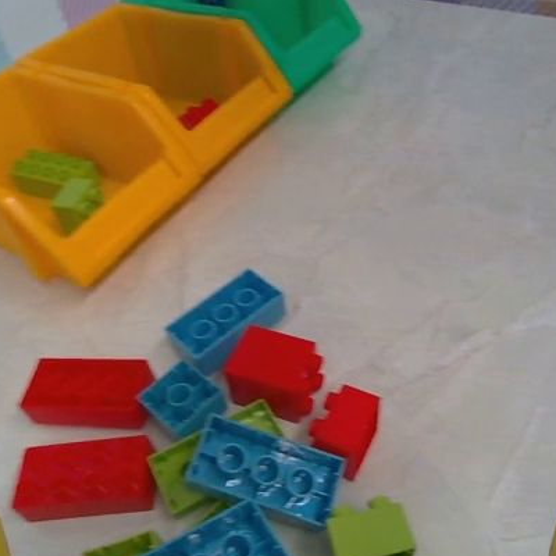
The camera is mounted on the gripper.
Along the camera's left-right direction, which way would the long blue brick at (241, 462) have to move to get farther from the red lego at (92, 477): right or left?
right

If the long blue brick at (241, 462) and the red lego at (92, 477) were packed in a box in reverse order from how the photo shows them, which side would the long blue brick at (241, 462) be on, right or left?
left

